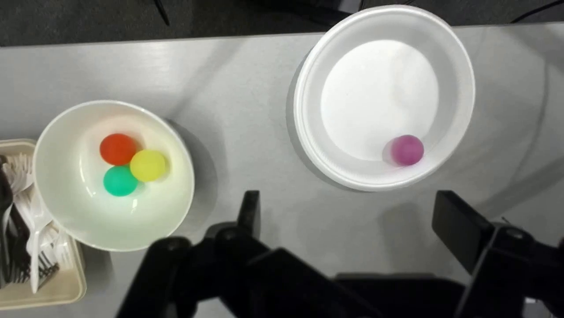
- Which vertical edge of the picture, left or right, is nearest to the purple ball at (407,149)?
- Right.
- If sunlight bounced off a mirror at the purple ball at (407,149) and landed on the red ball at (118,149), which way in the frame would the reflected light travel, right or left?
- Left.
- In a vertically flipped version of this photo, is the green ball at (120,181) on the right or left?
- Left.
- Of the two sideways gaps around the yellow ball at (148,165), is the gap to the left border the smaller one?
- Yes.
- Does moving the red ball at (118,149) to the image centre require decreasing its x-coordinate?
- No.
